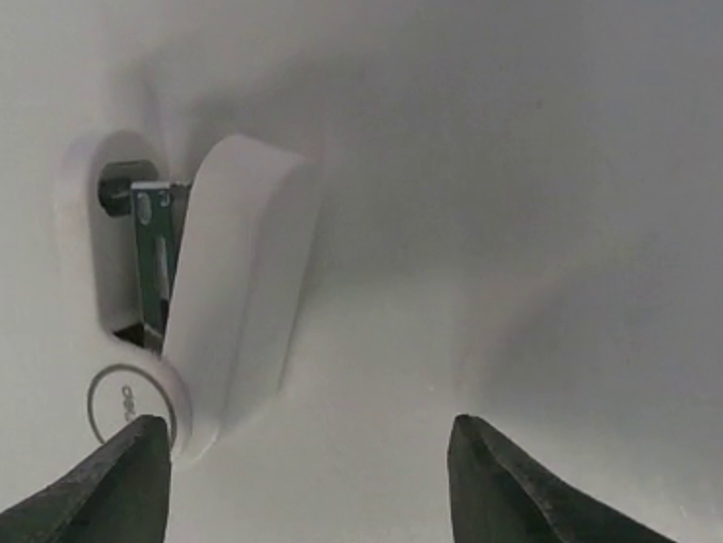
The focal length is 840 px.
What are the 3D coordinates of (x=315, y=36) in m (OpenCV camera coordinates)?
(-0.009, -0.043, 0.156)

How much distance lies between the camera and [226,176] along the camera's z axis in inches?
5.66

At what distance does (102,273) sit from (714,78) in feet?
0.354

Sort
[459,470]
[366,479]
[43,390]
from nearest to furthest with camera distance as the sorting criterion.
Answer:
[459,470]
[366,479]
[43,390]

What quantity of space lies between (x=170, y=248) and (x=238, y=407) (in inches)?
1.31

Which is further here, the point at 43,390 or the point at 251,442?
the point at 43,390

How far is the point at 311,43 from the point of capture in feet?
0.514

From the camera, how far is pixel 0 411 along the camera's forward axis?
20.9 cm

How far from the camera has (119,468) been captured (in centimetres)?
11.0

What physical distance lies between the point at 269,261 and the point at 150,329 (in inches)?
1.04

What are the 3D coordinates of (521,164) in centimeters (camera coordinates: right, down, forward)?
(2.7, -1.8, 14.5)

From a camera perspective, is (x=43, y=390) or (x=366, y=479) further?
(x=43, y=390)

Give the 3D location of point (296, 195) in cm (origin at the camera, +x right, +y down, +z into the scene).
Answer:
(-1.2, -1.3, 15.1)

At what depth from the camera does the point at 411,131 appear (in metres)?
0.152

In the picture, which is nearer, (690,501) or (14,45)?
(690,501)

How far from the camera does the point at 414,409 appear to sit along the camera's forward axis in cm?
16.1

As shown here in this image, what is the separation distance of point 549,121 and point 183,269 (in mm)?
67

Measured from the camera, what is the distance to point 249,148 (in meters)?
0.148

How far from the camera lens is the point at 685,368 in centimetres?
14.0

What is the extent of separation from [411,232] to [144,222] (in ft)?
0.160

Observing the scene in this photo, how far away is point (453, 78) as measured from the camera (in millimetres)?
147

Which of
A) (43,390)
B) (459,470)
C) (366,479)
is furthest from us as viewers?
(43,390)

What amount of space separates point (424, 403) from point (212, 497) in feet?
0.192
